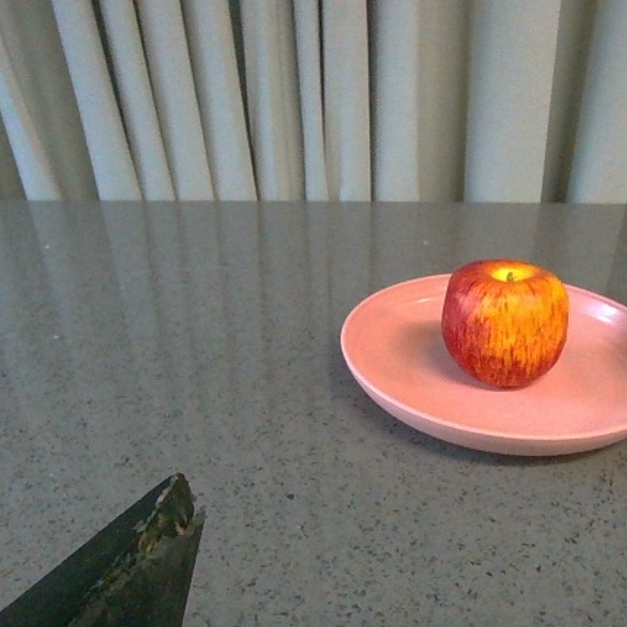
the plate at pixel (x=405, y=380) from gripper fingertips: 24.1 cm
the apple at pixel (x=506, y=323) left/right from fingers: 5.9 cm to the right
forward gap from the gripper tips along the gripper's pointing direction to the apple at pixel (x=506, y=323): 19.3 cm
